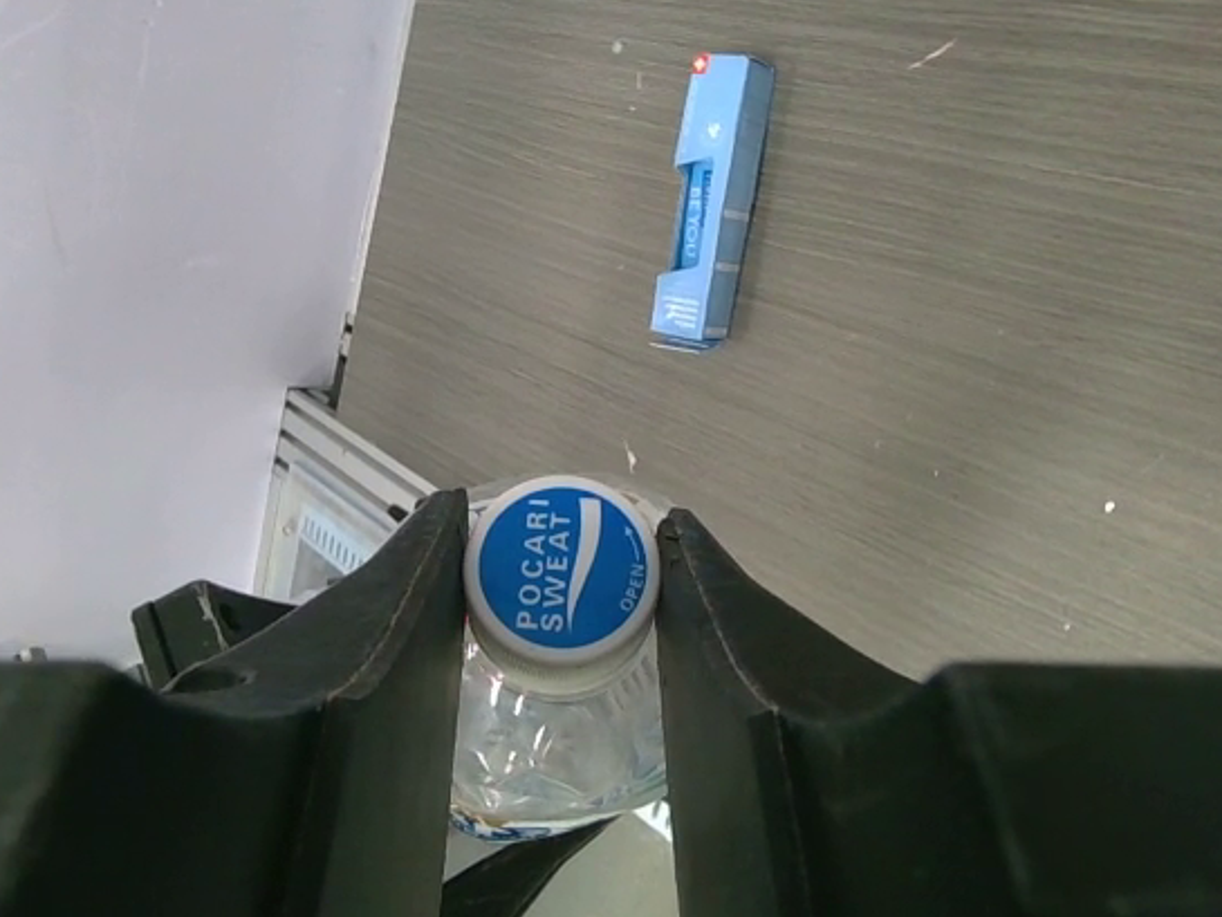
Tell me the width of the small blue box seen at <727, 99> in the real world.
1. 10.5 cm
2. 4.0 cm
3. 6.5 cm
=> 2
Could you tell me the width of the blue label seen at <563, 570>?
1. 2.5 cm
2. 1.5 cm
=> 1
Longest side of the small blue box seen at <727, 99> — how long?
1. 16.5 cm
2. 6.7 cm
3. 10.5 cm
=> 1
how far away is the small blue box seen at <727, 99> from the camera in this shot
1. 48.7 cm
2. 82.6 cm
=> 1
Give the 3D distance separating the bottle seen at <559, 716> and the small blue box seen at <727, 99>.
1. 76.5 cm
2. 22.4 cm
3. 41.4 cm
4. 12.1 cm
=> 3
